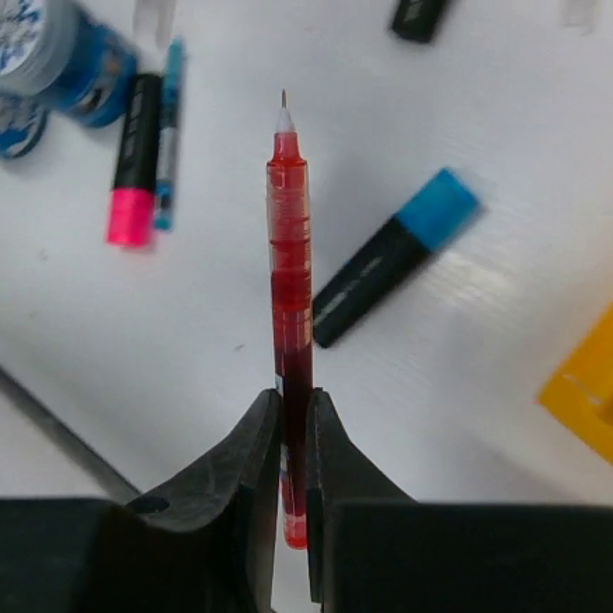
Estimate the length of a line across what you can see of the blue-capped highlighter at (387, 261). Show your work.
Real size ≈ 2.5 cm
Opposite edges: (368, 240), (404, 278)
Size in the image = √((404 − 368)² + (278 − 240)²) = 52 px
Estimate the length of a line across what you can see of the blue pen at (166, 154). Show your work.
Real size ≈ 11.5 cm
Opposite edges: (162, 229), (174, 40)
Size in the image = √((174 − 162)² + (229 − 40)²) = 189 px
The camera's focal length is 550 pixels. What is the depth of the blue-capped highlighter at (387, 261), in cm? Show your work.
Distance = focal length × real size ÷ size in the image = 550 × 2.5 ÷ 52 = 26.4 cm
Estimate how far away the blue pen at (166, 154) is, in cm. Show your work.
Distance = focal length × real size ÷ size in the image = 550 × 11.5 ÷ 189 = 33.5 cm
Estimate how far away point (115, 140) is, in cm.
34.8
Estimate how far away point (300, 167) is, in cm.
11.9
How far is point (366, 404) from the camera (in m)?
0.277
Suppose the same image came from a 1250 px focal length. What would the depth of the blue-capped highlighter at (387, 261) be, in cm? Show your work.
Distance = focal length × real size ÷ size in the image = 1250 × 2.5 ÷ 52 = 60.1 cm
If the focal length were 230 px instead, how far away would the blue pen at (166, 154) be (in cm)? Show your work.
Distance = focal length × real size ÷ size in the image = 230 × 11.5 ÷ 189 = 14.0 cm
